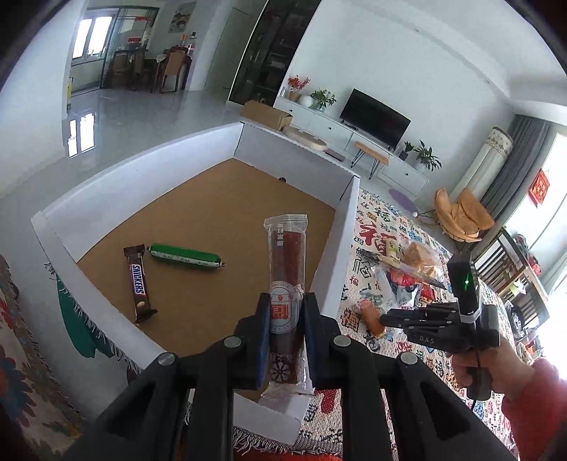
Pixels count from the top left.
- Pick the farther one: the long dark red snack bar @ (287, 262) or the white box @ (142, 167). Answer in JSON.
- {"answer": "white box"}
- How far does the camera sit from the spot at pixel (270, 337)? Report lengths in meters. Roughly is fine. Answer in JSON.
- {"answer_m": 0.1}
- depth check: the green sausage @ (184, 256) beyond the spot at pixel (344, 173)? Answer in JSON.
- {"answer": false}
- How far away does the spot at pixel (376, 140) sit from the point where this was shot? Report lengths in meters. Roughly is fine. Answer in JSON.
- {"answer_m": 2.5}
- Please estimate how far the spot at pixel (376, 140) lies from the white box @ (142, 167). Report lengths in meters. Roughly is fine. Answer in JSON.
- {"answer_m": 3.0}
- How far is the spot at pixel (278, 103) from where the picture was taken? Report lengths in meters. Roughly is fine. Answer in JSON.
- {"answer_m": 2.6}
